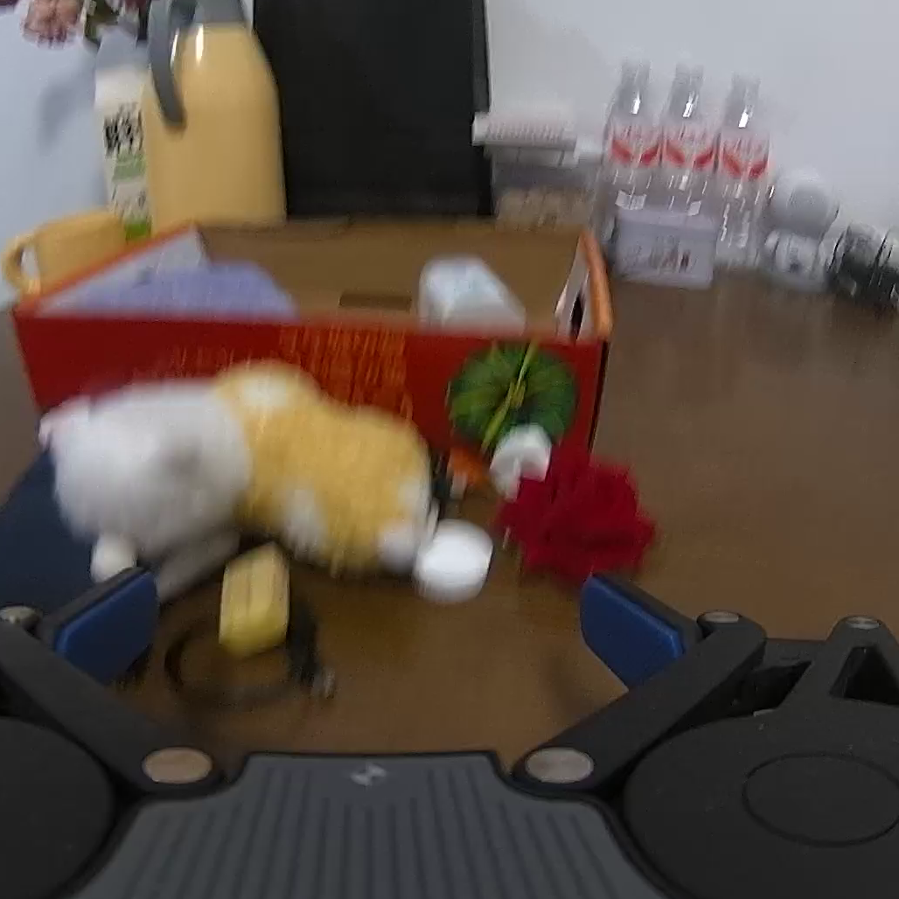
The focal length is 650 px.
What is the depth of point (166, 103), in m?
0.507
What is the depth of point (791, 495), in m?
0.271
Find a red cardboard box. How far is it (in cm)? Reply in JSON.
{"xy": [358, 337], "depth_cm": 28.9}
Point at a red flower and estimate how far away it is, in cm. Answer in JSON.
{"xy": [576, 522], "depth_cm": 22.6}
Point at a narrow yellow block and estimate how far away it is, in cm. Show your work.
Location: (255, 597)
Edges: (220, 600), (289, 600)
Size in pixels = 289 - 220 = 69 px
Real size: about 2.4 cm
Distance from the camera = focal length * real size / size in pixels = 650 * 2.4 / 69 = 22.6 cm
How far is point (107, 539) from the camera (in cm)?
19.5
